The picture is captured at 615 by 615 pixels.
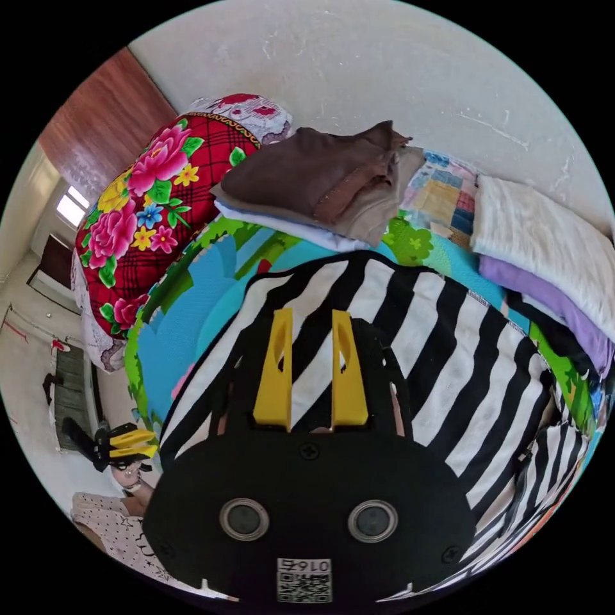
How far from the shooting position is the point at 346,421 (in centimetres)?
5.8

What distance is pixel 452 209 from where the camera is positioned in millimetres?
265

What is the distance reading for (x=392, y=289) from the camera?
224mm

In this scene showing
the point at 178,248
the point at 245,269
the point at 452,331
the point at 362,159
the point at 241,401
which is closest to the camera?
the point at 241,401

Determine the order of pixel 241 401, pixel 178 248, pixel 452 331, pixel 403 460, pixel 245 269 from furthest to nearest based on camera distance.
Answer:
1. pixel 178 248
2. pixel 245 269
3. pixel 452 331
4. pixel 241 401
5. pixel 403 460

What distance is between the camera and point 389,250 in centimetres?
26.7

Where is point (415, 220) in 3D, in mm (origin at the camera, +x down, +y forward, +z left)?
(-170, 275, -199)

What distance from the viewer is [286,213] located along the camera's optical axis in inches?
11.37

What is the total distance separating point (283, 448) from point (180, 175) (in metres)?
0.65

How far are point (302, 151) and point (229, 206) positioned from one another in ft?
0.77

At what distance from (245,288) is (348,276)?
0.614 ft

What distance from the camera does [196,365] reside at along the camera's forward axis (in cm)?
28.2

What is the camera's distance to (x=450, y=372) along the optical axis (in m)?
0.17

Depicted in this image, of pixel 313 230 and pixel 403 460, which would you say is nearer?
pixel 403 460

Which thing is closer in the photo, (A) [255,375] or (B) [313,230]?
(A) [255,375]

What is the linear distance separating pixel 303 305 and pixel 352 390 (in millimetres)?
201

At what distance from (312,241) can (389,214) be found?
13.8cm

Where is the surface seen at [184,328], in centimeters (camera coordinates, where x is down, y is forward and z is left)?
(3.5, 33.2, 26.5)

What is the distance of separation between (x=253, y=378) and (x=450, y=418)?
235 millimetres

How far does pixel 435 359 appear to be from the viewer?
0.608ft

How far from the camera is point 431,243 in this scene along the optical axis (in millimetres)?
249

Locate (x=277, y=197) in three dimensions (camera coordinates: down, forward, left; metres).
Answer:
(-0.204, 0.280, 0.056)

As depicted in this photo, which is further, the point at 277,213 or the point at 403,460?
the point at 277,213
